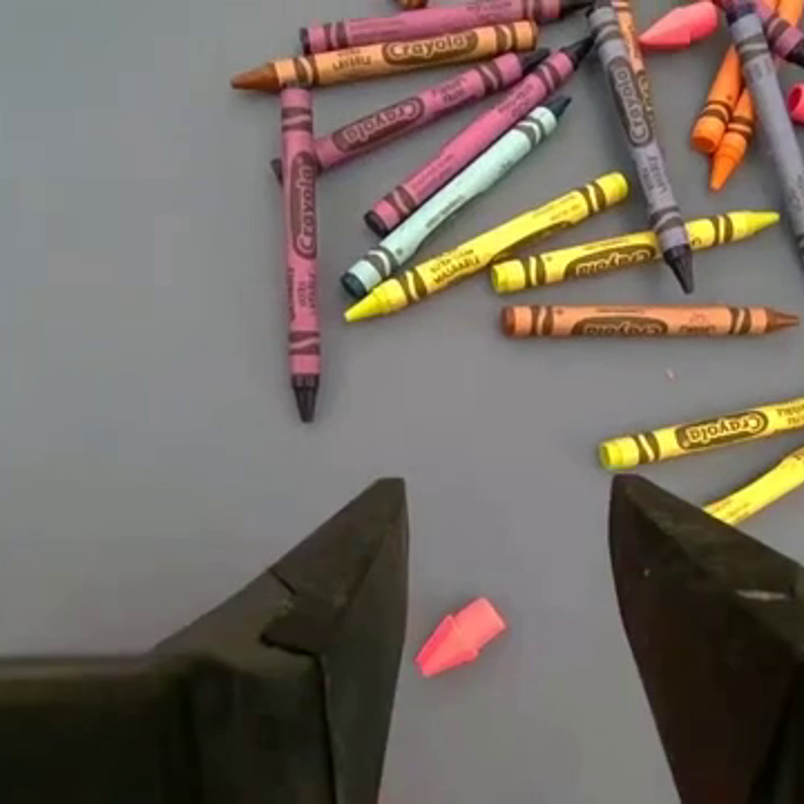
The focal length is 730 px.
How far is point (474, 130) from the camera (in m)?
0.212
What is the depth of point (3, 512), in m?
0.190
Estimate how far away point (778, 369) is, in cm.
22.1
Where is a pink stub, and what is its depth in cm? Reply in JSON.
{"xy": [458, 637], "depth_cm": 19.1}
